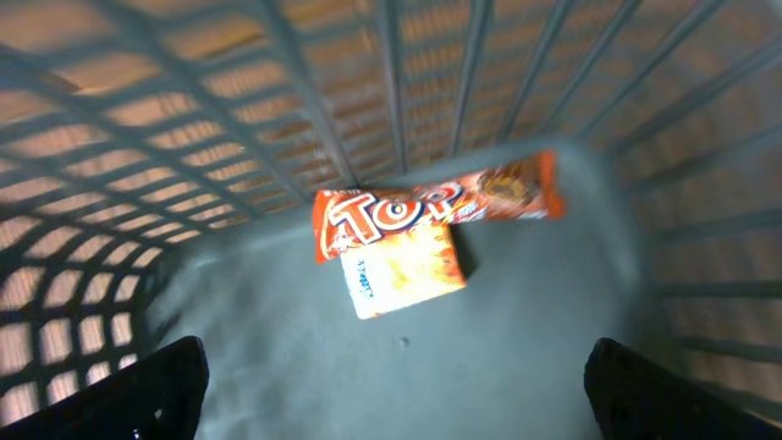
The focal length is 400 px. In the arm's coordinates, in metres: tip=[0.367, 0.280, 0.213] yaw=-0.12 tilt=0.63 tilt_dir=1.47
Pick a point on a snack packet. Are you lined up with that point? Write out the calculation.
Snack packet: pixel (508, 191)
Spot straight below the gripper: (394, 313)
Error right in the picture ≈ 0.078 m
Error up in the picture ≈ 0.084 m
Picture right, in the arm's axes = (cos(yaw), sin(yaw)) = (cos(-0.12), sin(-0.12)) = (0.993, -0.120)
Picture up, in the arm's axes = (-sin(yaw), cos(yaw)) = (0.120, 0.993)
Move = error right × picture right + error up × picture up = 0.078 × (0.993, -0.120) + 0.084 × (0.120, 0.993) = (0.088, 0.074) m
Target = tip + move = (0.367, 0.280) + (0.088, 0.074) = (0.455, 0.354) m
Distance to move = √(0.088² + 0.074²) = 0.115 m
Lined up (within 0.02 m)? 0.115 ≥ 0.02, so no
